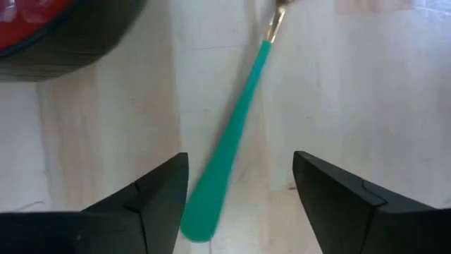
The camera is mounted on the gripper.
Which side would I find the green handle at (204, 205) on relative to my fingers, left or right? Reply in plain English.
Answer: From the hand's current position, the green handle at (204, 205) is to the left.
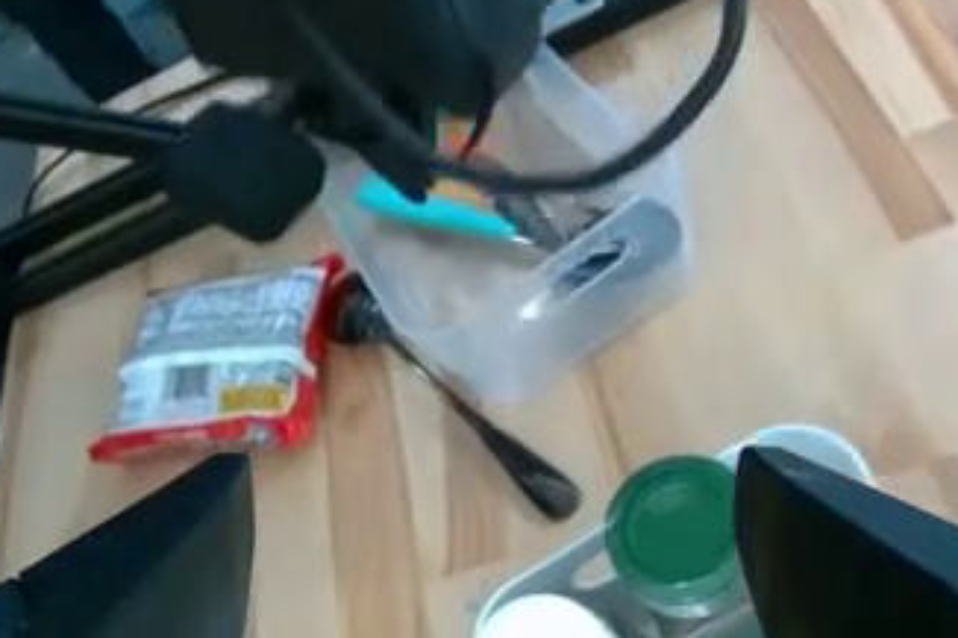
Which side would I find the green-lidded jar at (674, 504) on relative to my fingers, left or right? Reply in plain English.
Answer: From the hand's current position, the green-lidded jar at (674, 504) is to the right.
